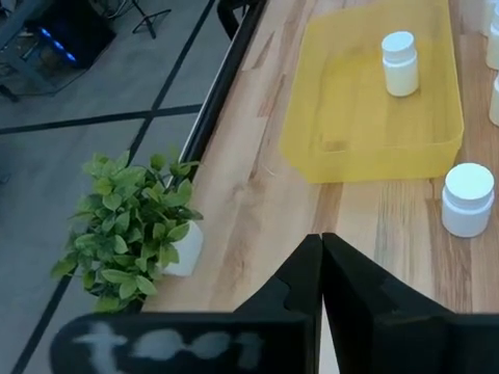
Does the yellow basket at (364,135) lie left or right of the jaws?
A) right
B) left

A

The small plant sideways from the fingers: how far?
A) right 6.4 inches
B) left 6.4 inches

B

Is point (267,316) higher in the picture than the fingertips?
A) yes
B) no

B

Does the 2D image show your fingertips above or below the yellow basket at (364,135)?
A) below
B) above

A

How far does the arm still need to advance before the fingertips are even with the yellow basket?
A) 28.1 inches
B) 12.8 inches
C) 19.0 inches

B

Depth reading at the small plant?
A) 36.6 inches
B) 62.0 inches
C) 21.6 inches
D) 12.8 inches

D

